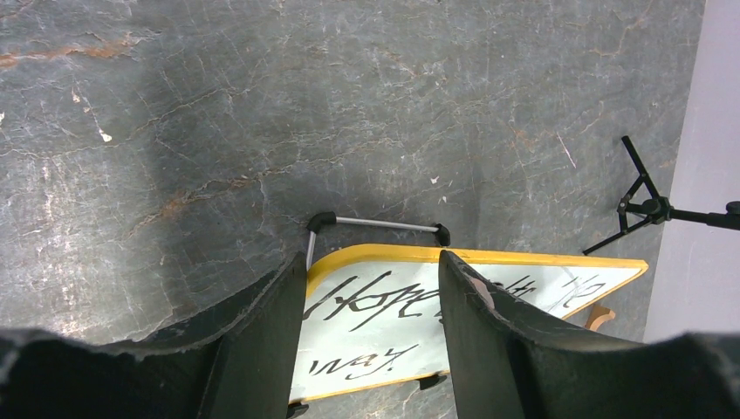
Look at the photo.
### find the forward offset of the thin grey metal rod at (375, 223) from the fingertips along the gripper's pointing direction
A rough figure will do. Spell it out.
five inches

